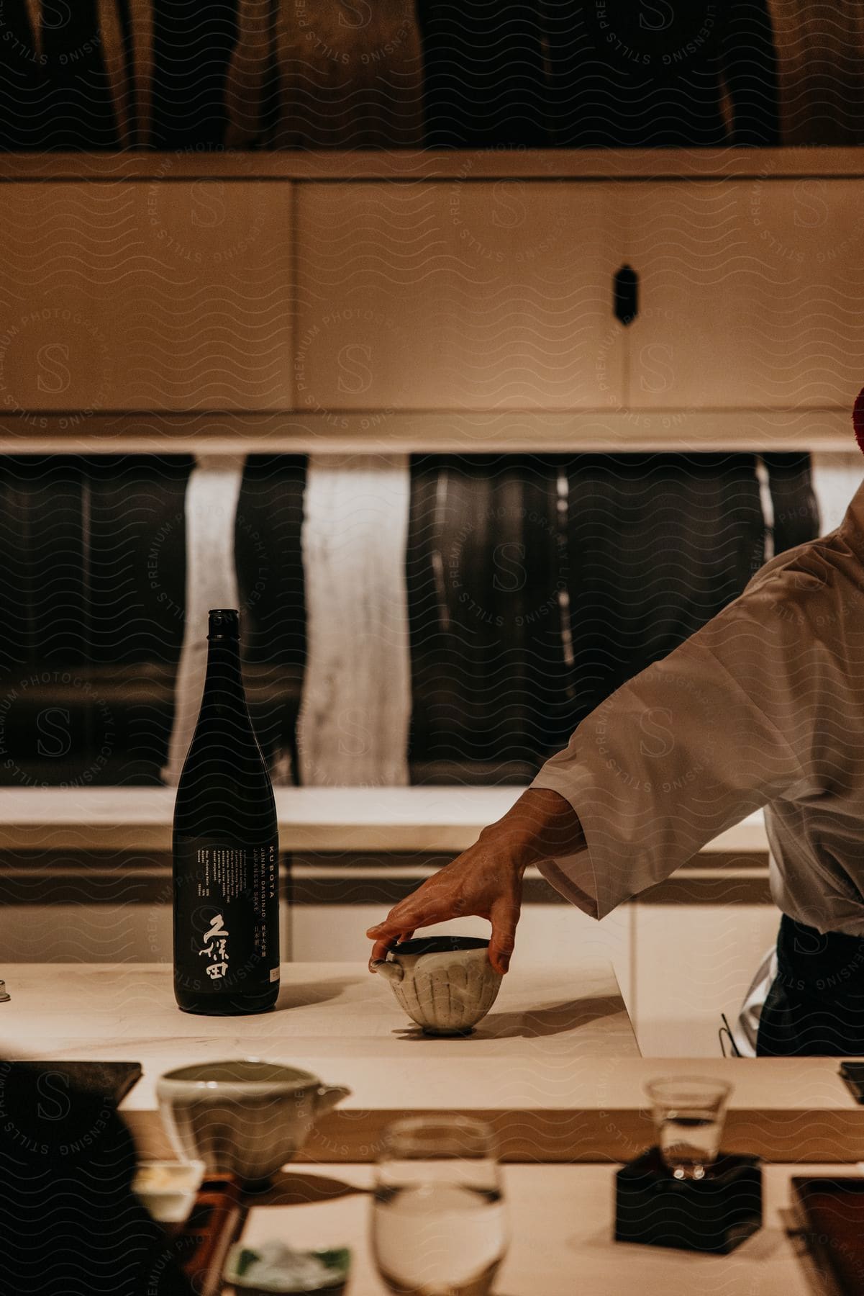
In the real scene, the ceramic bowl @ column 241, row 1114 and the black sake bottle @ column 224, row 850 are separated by 0.48 m, point to point.
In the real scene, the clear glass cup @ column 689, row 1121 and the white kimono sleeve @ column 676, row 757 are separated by 0.39 m, point to point.
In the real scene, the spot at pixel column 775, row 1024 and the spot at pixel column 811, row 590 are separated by 0.58 m, point to point.
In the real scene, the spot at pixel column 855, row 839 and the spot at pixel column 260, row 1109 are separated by 0.76 m, point to point.
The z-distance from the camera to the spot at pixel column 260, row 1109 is 1.43 m.
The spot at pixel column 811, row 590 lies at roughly 1.81 m from the camera.
